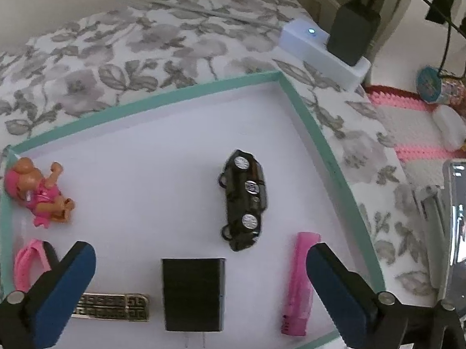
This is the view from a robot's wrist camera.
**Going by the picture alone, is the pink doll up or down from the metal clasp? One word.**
Up

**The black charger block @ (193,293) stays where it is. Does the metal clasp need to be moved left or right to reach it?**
Right

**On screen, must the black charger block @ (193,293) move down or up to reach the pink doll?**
Up

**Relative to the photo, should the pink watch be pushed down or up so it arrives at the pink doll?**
Up

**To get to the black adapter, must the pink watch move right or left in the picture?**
Right

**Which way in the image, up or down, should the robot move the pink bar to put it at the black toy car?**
Up

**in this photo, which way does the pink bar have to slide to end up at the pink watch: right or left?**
Left

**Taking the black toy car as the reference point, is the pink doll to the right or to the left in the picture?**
Left

